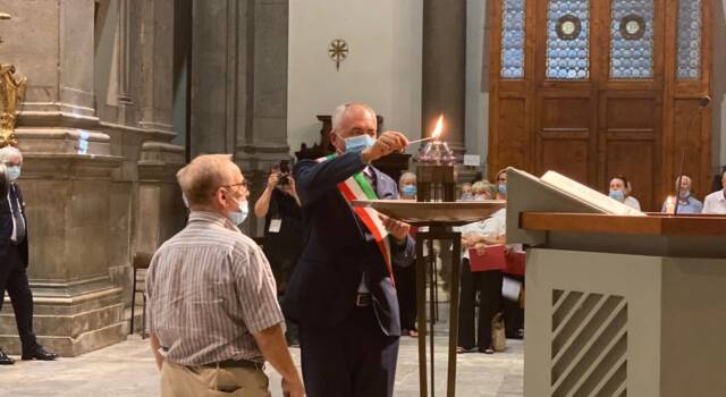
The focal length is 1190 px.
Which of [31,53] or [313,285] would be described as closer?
[313,285]

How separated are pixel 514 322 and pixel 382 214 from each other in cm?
711

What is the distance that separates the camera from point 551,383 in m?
2.62

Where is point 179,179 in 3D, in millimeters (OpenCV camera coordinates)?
(-592, -60, 3857)

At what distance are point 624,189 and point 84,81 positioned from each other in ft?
17.9

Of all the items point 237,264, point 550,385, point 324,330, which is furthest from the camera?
point 324,330

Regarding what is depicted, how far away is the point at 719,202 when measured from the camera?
11336 mm

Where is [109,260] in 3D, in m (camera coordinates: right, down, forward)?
(-2.27, 0.55, 10.68)

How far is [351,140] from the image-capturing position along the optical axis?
4379 mm

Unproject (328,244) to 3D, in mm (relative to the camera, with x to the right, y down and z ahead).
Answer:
(-130, 173, 4484)

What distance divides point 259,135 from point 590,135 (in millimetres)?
4614

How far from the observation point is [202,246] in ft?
12.3

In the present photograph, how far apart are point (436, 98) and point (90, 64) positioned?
22.5 ft

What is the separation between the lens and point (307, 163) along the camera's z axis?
4508 millimetres

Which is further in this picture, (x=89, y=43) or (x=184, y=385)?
(x=89, y=43)

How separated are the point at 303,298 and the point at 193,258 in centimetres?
81

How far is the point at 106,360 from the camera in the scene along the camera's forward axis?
30.5 ft

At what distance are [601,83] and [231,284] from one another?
13.5 m

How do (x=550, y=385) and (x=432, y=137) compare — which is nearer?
(x=550, y=385)

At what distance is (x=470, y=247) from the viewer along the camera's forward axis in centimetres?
1051

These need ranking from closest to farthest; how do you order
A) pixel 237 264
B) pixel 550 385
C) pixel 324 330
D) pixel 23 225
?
pixel 550 385 < pixel 237 264 < pixel 324 330 < pixel 23 225

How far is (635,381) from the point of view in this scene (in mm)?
2430

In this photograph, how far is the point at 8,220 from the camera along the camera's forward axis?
29.0ft
